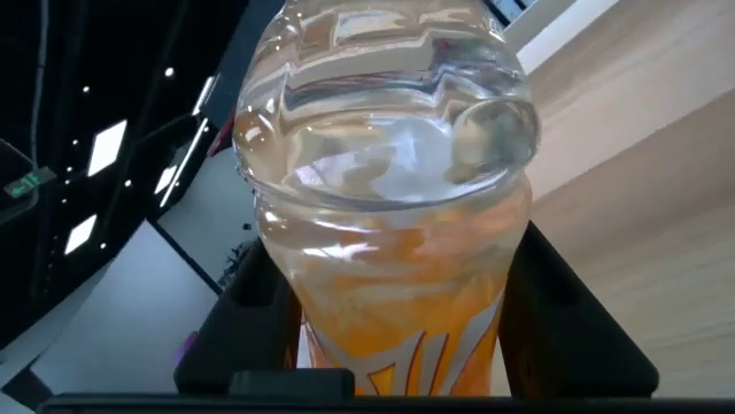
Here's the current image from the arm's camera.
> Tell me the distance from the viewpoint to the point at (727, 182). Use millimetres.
roughly 274 mm
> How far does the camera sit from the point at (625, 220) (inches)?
roughly 12.9 in
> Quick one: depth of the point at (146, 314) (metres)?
roughly 0.691 m
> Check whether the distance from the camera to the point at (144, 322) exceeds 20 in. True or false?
true
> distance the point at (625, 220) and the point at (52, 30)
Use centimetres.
roughly 303.9 cm
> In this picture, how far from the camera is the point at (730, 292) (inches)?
roughly 8.8 in
